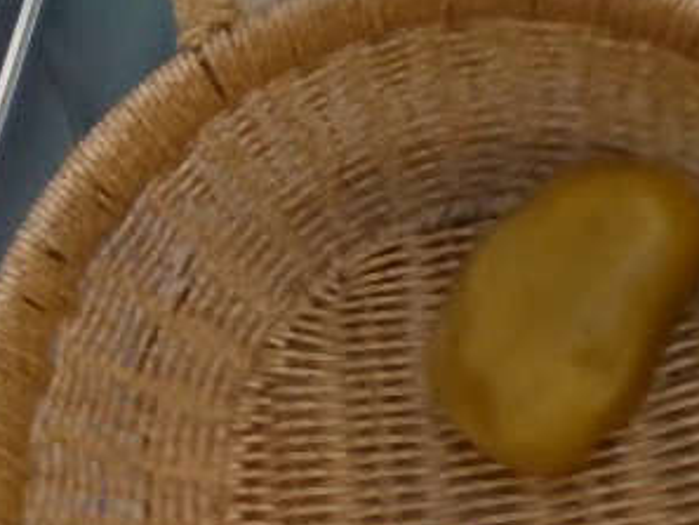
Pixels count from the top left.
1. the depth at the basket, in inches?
The range from the camera to the basket is 16.0 inches.
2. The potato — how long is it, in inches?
A ruler laid along the potato would read about 3.6 inches.
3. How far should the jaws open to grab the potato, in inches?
For the potato, the width is 2.3 inches.
